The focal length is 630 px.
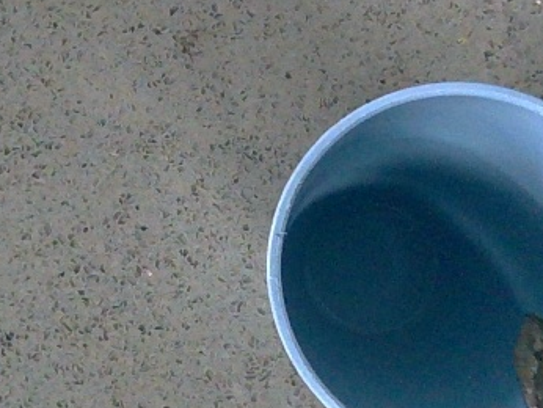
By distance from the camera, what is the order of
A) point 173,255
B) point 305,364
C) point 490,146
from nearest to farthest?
point 305,364
point 490,146
point 173,255

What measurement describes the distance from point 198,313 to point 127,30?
0.115 m

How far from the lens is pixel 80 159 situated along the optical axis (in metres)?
0.239

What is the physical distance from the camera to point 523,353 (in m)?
0.104

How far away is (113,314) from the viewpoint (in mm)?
232

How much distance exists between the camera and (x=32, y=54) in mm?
244

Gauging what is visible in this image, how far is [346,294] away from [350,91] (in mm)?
77

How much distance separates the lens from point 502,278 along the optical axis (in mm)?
197

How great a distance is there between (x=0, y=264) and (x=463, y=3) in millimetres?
207

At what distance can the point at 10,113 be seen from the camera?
0.240m

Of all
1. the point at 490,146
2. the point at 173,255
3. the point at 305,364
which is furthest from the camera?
the point at 173,255

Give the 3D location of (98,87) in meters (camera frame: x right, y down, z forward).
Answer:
(-0.069, -0.047, 0.243)

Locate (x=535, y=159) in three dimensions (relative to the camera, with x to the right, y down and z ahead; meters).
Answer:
(0.061, -0.010, 0.155)

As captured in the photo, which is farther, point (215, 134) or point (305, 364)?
point (215, 134)

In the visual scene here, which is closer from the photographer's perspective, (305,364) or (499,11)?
(305,364)

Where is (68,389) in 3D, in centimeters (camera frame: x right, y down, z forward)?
(-7.6, 7.0, 22.7)

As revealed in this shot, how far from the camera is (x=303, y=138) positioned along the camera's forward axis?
0.800 feet

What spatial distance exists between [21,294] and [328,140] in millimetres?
153

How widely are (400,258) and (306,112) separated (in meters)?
0.065

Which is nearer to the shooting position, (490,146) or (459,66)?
(490,146)

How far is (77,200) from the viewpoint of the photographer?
9.31 inches

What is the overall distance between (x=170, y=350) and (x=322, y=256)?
6.7 cm

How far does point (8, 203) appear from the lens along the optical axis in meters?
0.235
